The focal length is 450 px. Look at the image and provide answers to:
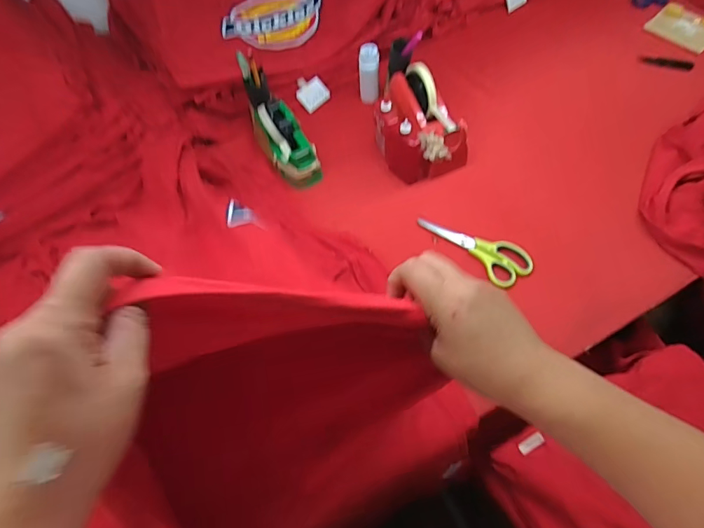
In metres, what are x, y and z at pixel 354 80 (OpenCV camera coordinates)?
(0.006, -0.363, 0.893)

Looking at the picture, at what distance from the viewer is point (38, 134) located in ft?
2.312

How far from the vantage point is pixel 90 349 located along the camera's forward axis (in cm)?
23.4

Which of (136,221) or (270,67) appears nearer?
(136,221)

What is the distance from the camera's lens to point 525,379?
32.8cm

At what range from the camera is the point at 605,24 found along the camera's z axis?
0.994 m

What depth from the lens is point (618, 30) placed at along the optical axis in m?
0.981

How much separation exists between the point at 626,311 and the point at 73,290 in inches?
26.27

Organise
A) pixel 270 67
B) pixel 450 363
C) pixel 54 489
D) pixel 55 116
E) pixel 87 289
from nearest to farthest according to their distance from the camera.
pixel 54 489
pixel 87 289
pixel 450 363
pixel 55 116
pixel 270 67

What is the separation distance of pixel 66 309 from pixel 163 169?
0.558 meters

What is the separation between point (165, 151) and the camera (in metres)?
0.749

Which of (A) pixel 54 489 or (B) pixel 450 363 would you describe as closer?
(A) pixel 54 489

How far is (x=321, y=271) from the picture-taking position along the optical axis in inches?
24.04

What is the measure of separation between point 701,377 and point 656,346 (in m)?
0.077

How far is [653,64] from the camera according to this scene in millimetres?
907

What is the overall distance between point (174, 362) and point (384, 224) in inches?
19.53

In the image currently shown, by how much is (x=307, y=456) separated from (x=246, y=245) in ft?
0.959

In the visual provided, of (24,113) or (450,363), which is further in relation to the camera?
(24,113)

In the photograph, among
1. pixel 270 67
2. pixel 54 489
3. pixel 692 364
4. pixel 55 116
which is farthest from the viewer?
pixel 270 67

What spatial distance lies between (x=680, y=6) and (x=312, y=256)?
975 millimetres

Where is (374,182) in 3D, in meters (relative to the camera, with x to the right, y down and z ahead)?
(0.040, -0.145, 0.799)

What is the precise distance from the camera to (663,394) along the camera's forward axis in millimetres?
652

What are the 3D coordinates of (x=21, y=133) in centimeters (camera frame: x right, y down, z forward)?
(-50.5, -20.0, 70.2)
